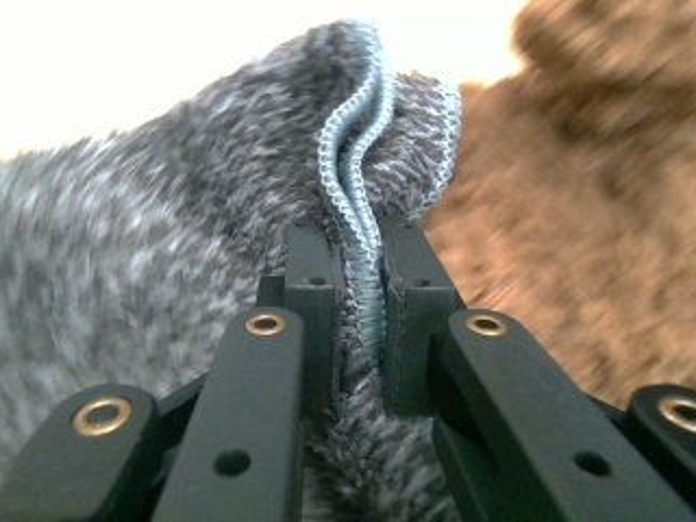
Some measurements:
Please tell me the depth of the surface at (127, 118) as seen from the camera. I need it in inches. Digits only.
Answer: 9.8
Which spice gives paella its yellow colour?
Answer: Saffron
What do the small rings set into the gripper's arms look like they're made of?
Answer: They look like a brass-coloured metal.
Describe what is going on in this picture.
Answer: A dark two-fingered gripper is pinching the edge of a fuzzy grey fabric, which has pale blue stitched trim. Fluffy brown material lies on the right, and the background at the top is very bright.
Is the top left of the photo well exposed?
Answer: No, it is overexposed and looks almost pure white.
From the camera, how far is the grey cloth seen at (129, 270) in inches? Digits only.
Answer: 4.6
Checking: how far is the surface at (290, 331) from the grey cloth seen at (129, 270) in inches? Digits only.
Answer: 2.6
